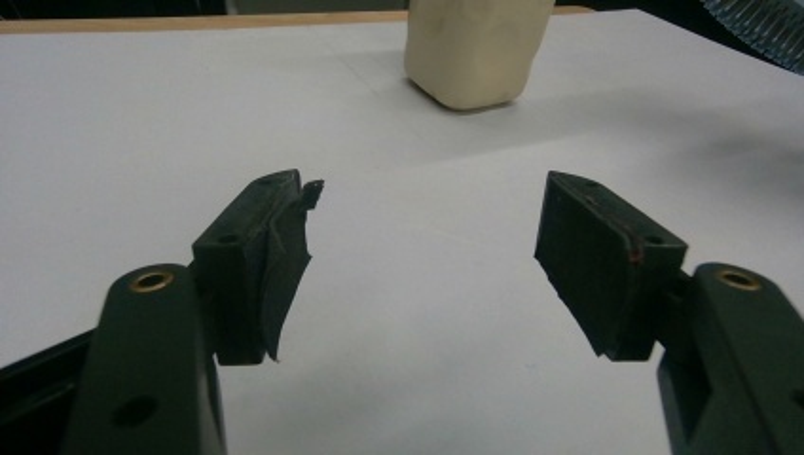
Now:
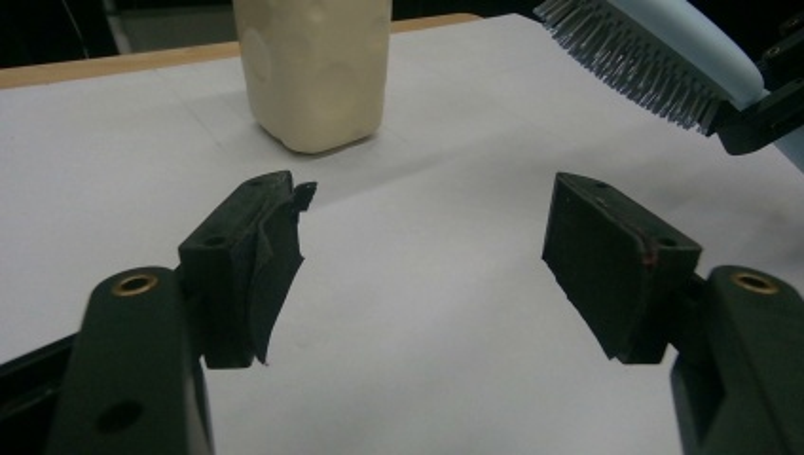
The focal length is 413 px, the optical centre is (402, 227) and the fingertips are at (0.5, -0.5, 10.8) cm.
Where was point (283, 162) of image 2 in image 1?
[434, 115]
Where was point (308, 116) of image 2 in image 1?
[468, 72]
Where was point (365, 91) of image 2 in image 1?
[521, 56]
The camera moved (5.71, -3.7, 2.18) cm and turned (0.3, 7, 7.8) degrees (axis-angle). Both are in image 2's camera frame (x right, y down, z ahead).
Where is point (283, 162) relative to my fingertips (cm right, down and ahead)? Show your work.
Same point in image 1: (434, 115)
Lens distortion: small
Without the rotation = (434, 115) rotated by (-0.3, -7, -7.8) degrees = (368, 117)
Shift in x = 368 − 283 = 85 px
Pixels from centre = 368 − 402 = -34 px
Depth = (focal length × move right − pixels from centre × move ahead) ÷ shift = (413 × 5.71 − (-34) × 2.18) ÷ 85 = (2358.23 − (-74.12)) ÷ 85 = 2432.35 ÷ 85 = 28.6 cm
Right of the camera = (x − centre x) × depth ÷ focal length = (283 − 402) × 28.6 ÷ 413 = -8.2 cm
Down from the camera = (y − centre y) × depth ÷ focal length = (162 − 227) × 28.6 ÷ 413 = -4.5 cm
From the fingertips = (right, down, depth) − fingertips = (-8.2, -4.5, 28.6) − (0.5, -0.5, 10.8) = (-8.7, -4.0, 17.8) cm
Between the fingers? no
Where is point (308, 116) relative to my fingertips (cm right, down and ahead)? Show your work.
Same point in image 1: (468, 72)
Lens distortion: small
Without the rotation = (468, 72) rotated by (-0.3, -7, -7.8) degrees = (396, 72)
Shift in x = 396 − 308 = 88 px
Pixels from centre = 396 − 402 = -6 px
Depth = (focal length × move right − pixels from centre × move ahead) ÷ shift = (413 × 5.71 − (-6) × 2.18) ÷ 88 = (2358.23 − (-13.08)) ÷ 88 = 2371.31 ÷ 88 = 26.9 cm
Right of the camera = (x − centre x) × depth ÷ focal length = (308 − 402) × 26.9 ÷ 413 = -6.1 cm
Down from the camera = (y − centre y) × depth ÷ focal length = (116 − 227) × 26.9 ÷ 413 = -7.2 cm
From the fingertips = (right, down, depth) − fingertips = (-6.1, -7.2, 26.9) − (0.5, -0.5, 10.8) = (-6.6, -6.7, 16.1) cm
Between the fingers? no
